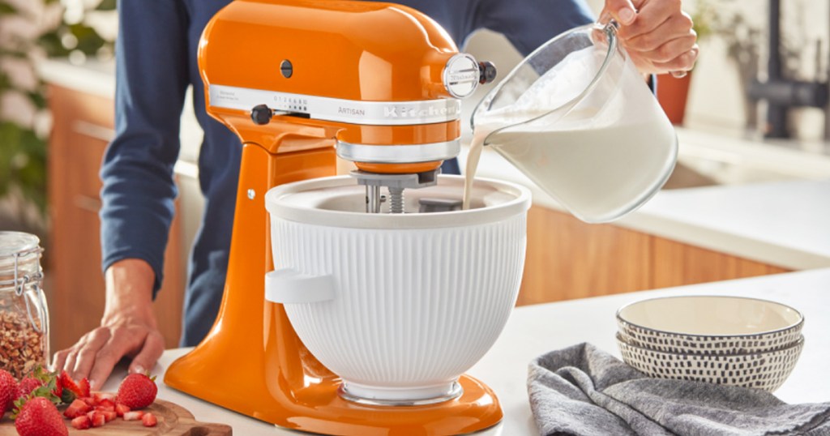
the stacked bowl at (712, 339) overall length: 0.17 m
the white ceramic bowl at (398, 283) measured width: 0.21 m
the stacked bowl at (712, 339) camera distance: 1.60 m
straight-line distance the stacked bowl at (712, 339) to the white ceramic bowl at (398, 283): 0.29 m
